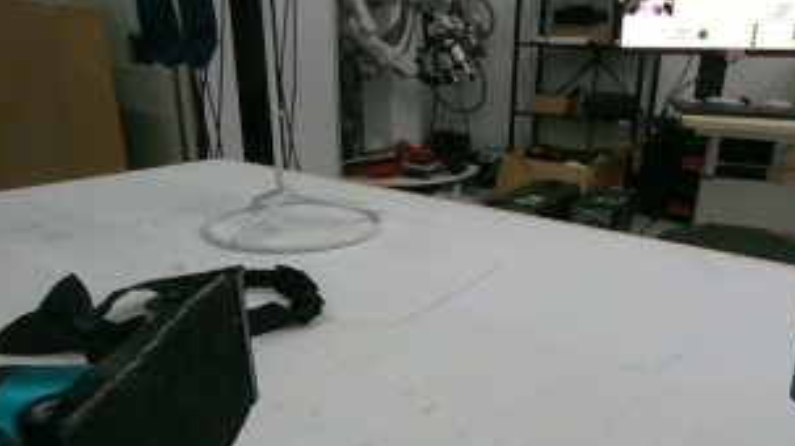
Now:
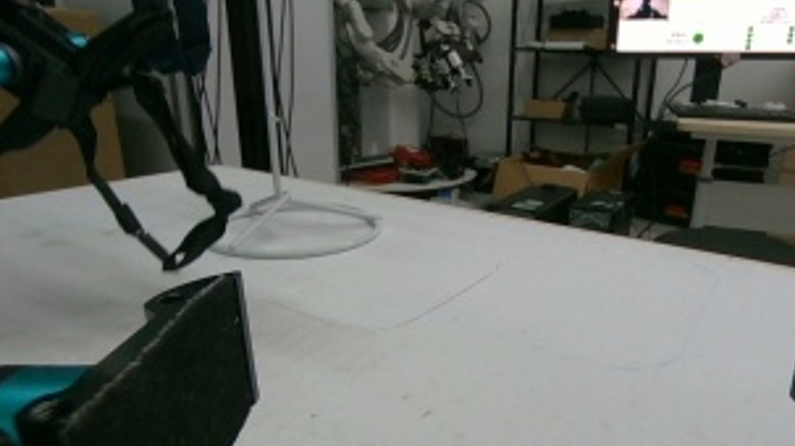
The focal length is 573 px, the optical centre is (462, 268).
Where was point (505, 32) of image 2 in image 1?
[508, 27]
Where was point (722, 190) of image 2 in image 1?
[725, 187]
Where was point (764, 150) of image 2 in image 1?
[768, 148]
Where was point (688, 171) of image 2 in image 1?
[691, 168]
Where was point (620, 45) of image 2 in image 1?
[624, 41]
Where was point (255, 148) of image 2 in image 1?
[258, 141]
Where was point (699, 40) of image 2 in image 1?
[704, 36]
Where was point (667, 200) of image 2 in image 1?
[670, 197]
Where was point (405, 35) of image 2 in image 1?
[408, 29]
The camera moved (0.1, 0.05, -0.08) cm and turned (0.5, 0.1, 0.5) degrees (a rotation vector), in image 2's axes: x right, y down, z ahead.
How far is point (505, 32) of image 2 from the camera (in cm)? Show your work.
Same point in image 1: (508, 27)
Lens distortion: small
Corrected for the turn = (508, 27) rotated by (-0.5, -0.1, -0.5) degrees = (505, 33)
Shift in y = 33 − 32 = 1 px, too small to triangulate
Depth by eye ≈ 328.9 cm
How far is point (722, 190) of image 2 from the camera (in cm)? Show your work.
Same point in image 1: (725, 187)
Lens distortion: small
Corrected for the turn = (725, 187) rotated by (-0.5, -0.1, -0.5) degrees = (723, 190)
Shift in x = 723 − 722 = 1 px, too small to triangulate
Depth by eye ≈ 173.6 cm
